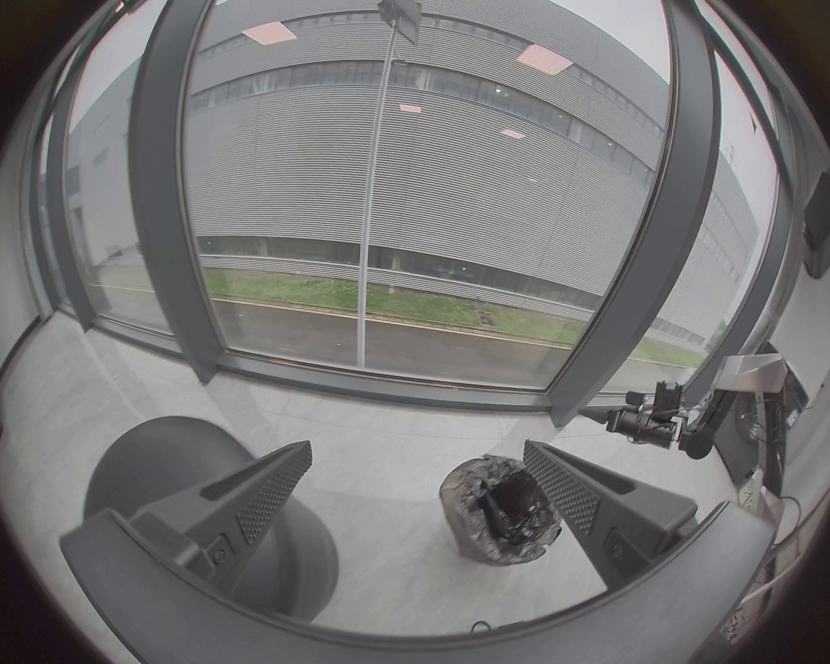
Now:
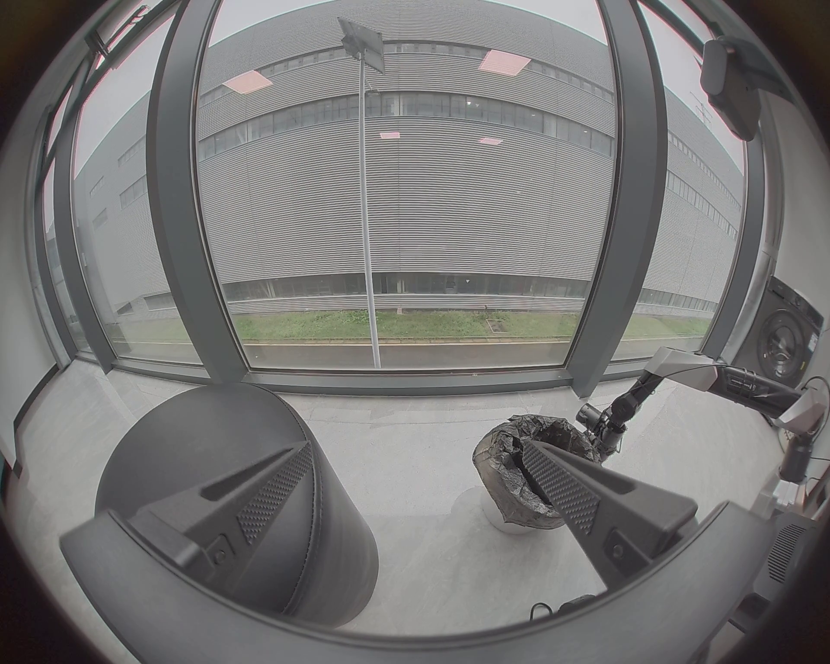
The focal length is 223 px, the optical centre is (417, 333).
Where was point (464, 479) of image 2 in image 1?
[429, 496]
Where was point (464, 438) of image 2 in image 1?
[435, 455]
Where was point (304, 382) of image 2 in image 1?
[280, 372]
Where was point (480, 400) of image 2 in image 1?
[456, 416]
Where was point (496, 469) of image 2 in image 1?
[459, 512]
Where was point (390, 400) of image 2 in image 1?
[366, 404]
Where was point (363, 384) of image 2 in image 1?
[341, 383]
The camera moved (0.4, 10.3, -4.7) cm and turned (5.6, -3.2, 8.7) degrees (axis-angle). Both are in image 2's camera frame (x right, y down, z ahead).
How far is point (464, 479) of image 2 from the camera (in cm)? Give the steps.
In image 1: (429, 496)
Lens distortion: too large to triangulate
Depth by eye ≈ 54.9 cm
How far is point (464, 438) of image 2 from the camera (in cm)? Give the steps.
In image 1: (435, 455)
Lens distortion: too large to triangulate
Depth by eye ≈ 66.6 cm
